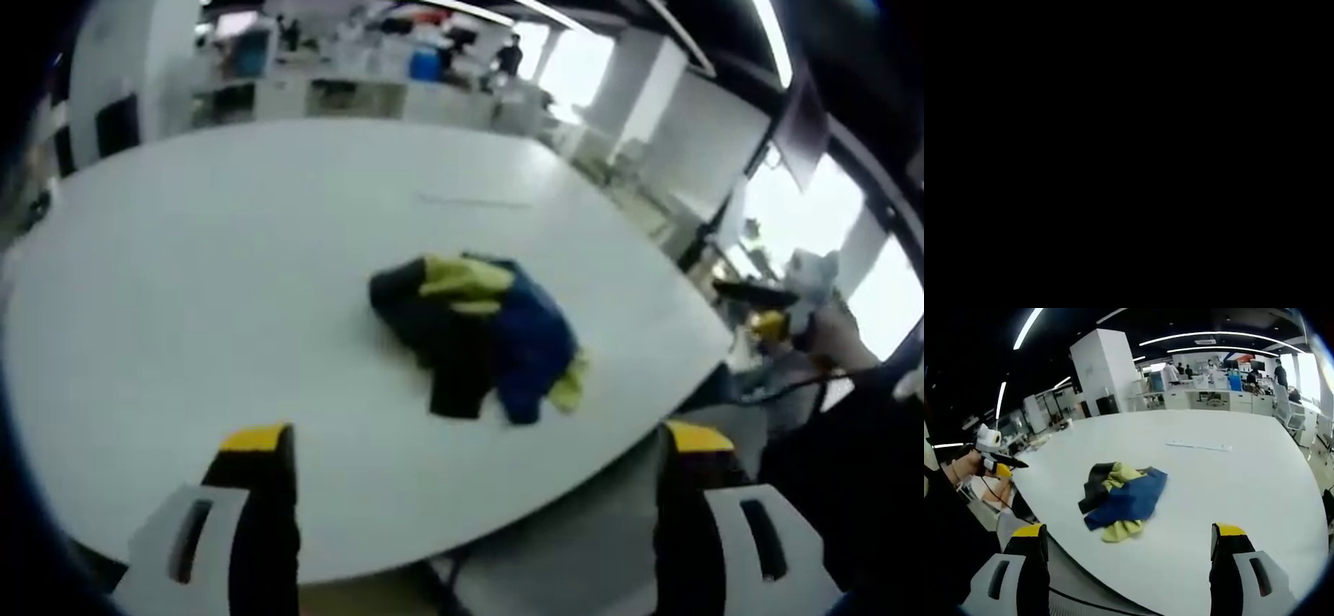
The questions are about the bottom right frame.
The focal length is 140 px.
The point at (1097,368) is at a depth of 262.5 cm.
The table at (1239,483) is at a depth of 33.2 cm.
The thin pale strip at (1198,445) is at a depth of 56.2 cm.
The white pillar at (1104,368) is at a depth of 254.4 cm.
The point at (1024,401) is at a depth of 441.9 cm.
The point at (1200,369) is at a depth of 456.9 cm.
